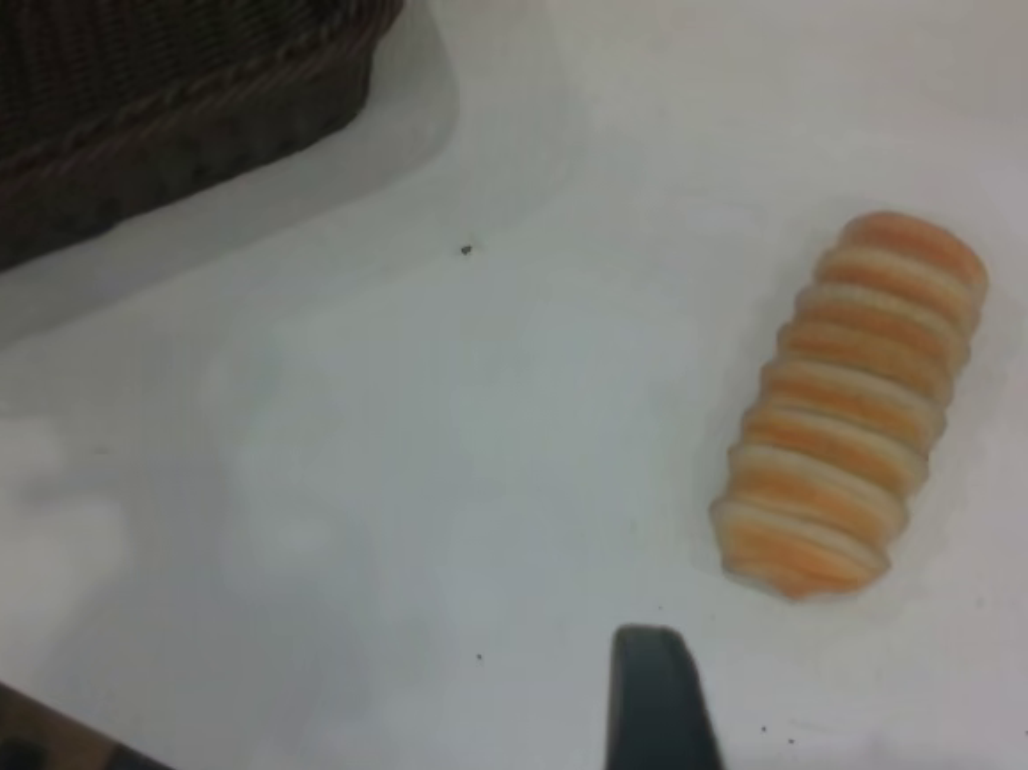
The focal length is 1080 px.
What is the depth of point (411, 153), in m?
0.495
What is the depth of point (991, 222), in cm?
43.1
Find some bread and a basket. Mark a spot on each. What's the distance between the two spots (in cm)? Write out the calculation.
Bread: at (828, 460), depth ≈ 37.4 cm
Basket: at (126, 132), depth ≈ 44.9 cm
Offset in the image plane ≈ 29.6 cm
Depth offset = 44.9 - 37.4 = 7.5 cm
Total distance = √(offset in the image plane² + depth offset²) = √(29.6² + 7.5²) = 30.5 cm
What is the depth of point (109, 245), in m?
0.512
